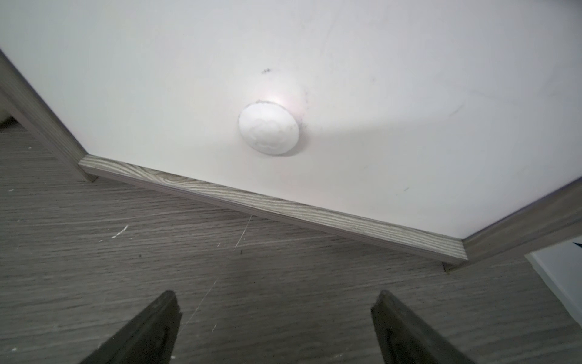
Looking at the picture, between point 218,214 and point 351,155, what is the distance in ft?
0.38

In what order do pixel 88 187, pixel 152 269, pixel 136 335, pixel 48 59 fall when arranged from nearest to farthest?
pixel 136 335 < pixel 48 59 < pixel 152 269 < pixel 88 187

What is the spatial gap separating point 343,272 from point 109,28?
0.589ft

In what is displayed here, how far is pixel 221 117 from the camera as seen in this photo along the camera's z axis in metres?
0.10

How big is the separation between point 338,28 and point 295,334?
5.80 inches

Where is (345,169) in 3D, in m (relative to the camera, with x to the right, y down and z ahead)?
(0.036, -0.007, 0.114)

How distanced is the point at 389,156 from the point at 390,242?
0.233 ft

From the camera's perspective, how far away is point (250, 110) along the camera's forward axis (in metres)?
0.09

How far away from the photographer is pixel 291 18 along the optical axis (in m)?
0.07

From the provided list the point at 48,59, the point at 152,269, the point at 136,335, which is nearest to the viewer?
the point at 136,335

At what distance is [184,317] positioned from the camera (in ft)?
0.42

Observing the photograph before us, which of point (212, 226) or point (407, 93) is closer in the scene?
point (407, 93)

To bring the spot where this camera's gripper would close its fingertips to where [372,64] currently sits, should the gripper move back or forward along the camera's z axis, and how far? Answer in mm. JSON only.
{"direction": "back", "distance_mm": 23}

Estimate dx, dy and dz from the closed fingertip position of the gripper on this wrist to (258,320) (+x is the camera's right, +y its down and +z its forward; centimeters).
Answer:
(-1.4, 3.0, 3.4)

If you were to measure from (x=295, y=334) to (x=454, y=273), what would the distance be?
0.412ft

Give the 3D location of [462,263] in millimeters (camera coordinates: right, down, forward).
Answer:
(128, 52, 143)

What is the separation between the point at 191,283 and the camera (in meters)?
0.14

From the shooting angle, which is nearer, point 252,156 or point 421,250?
point 252,156

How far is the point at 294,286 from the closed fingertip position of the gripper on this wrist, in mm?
50

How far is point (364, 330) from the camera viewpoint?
0.13 metres

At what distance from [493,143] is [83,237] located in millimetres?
247

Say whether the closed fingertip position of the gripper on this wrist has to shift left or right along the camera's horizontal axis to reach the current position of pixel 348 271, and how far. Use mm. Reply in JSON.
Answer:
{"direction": "right", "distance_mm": 50}

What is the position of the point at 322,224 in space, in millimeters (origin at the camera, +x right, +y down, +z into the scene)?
(30, 28, 146)

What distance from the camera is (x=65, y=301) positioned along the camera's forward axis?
0.415 ft

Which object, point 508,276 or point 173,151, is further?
point 508,276

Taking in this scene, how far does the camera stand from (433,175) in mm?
104

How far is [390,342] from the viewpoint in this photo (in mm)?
85
